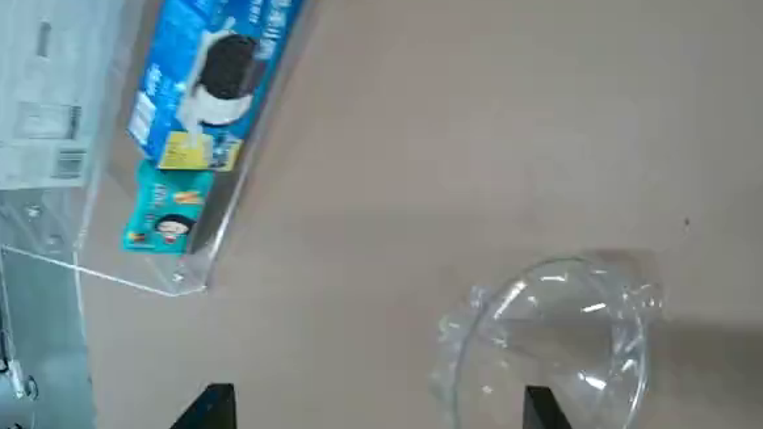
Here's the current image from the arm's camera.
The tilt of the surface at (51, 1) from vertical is 0°.
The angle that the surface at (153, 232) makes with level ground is 67°.
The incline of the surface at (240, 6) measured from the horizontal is 82°.
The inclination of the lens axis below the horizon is 53°.
